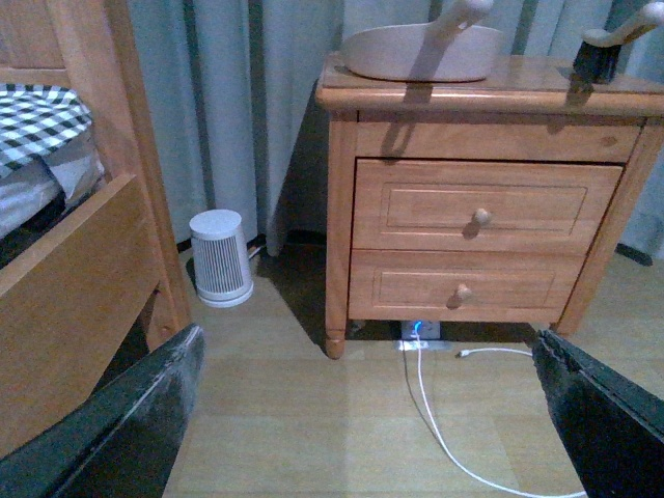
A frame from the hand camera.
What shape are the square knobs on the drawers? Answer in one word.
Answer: Round
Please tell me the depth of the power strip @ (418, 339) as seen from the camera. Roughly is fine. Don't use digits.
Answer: eighty-two centimetres
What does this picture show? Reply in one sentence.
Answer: It shows a room with a wooden chest of drawers in front of blue-grey curtains, a white cylindrical device on the floor, and part of a wooden bed frame on the left.
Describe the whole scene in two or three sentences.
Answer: A wooden dresser with round knobs stands against blue-grey curtains, with a large pale rounded object on top. To its left, a white cylindrical device sits on the floor near a wooden frame holding checkered fabric. White cables run across the floor from beneath the dresser, and dark gripper fingers reach in from both lower sides.
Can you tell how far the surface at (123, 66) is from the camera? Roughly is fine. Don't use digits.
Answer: forty-seven centimetres
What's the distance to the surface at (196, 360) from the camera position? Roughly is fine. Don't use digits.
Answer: ten centimetres
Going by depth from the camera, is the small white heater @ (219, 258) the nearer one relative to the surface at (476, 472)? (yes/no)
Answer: no
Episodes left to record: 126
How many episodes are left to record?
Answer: 126 episodes
